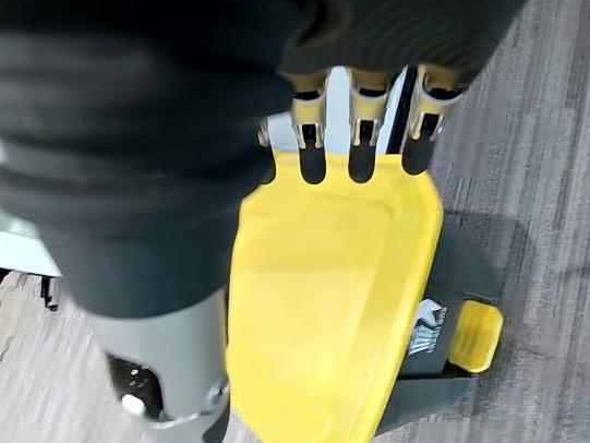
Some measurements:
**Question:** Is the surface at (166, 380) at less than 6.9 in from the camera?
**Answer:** yes

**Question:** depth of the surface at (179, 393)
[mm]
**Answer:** 79 mm

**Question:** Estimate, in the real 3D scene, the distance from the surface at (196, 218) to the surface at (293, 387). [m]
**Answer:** 0.311 m

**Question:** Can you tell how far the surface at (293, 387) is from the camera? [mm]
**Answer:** 326 mm

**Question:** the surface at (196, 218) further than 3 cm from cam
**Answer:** yes

